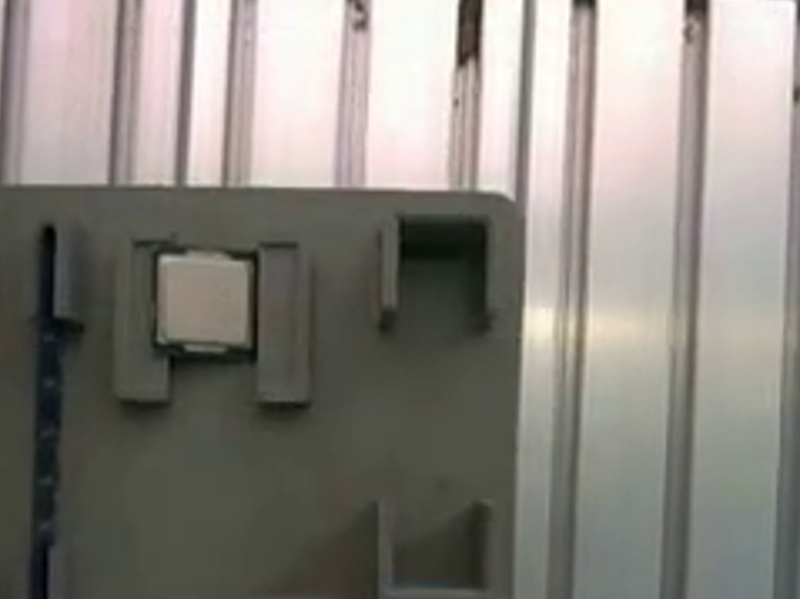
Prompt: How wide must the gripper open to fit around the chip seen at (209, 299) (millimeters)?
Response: 32 millimeters.

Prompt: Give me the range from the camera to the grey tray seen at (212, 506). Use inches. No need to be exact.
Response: 18 inches.

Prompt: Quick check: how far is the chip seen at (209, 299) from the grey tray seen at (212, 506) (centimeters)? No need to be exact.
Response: 7 centimeters.

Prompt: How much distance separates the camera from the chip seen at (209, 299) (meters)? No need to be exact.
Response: 0.45 meters.

